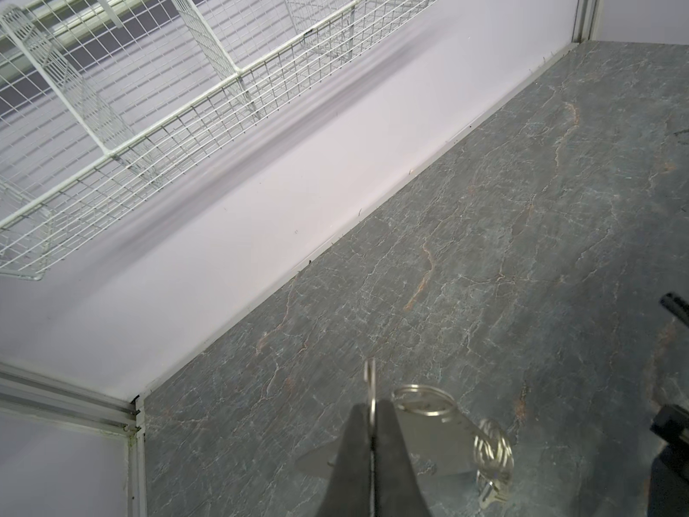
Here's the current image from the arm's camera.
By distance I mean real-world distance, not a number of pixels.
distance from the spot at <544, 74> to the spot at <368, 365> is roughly 0.673 m
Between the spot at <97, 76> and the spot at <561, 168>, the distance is 0.605 m.
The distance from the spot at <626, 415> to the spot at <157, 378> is 0.629 m.
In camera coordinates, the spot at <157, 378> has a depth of 0.512 m.
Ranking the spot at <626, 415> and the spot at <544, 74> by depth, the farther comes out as the spot at <544, 74>.
